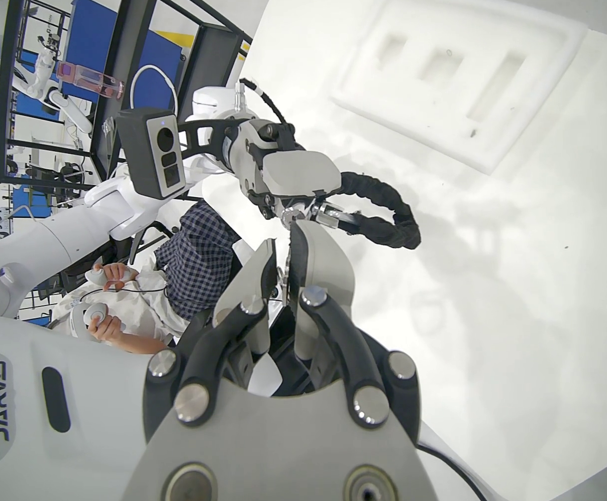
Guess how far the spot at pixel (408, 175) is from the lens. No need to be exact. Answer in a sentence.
The estimated depth of the spot at pixel (408, 175) from the camera is 0.40 m.

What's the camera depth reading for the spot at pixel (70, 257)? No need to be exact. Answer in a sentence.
Along the camera's viewing axis, the spot at pixel (70, 257) is 0.35 m out.

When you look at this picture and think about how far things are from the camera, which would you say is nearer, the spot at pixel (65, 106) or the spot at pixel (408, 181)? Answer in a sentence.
Of the spot at pixel (65, 106) and the spot at pixel (408, 181), nearest the camera position is the spot at pixel (408, 181).

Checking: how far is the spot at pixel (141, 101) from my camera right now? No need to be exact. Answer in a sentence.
The spot at pixel (141, 101) lies at roughly 1.62 m from the camera.

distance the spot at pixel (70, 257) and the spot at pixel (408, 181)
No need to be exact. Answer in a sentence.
The distance from the spot at pixel (70, 257) to the spot at pixel (408, 181) is 0.57 m.

